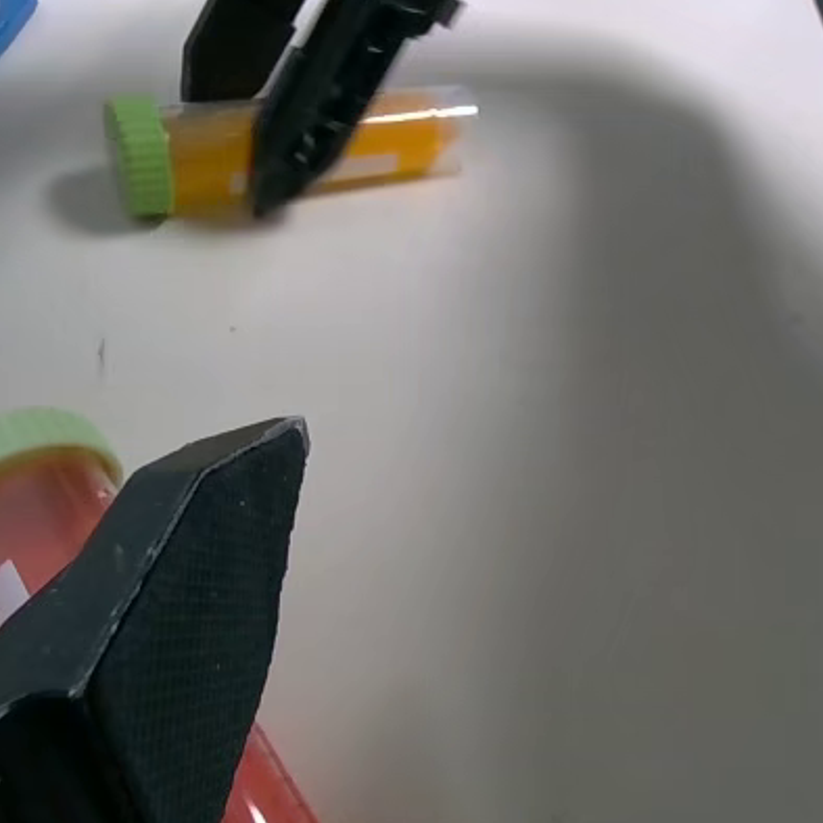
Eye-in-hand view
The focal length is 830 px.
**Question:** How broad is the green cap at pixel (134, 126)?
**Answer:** The green cap at pixel (134, 126): about 1.5 cm.

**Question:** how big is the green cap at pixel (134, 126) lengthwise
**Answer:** About 3.4 cm, I think.

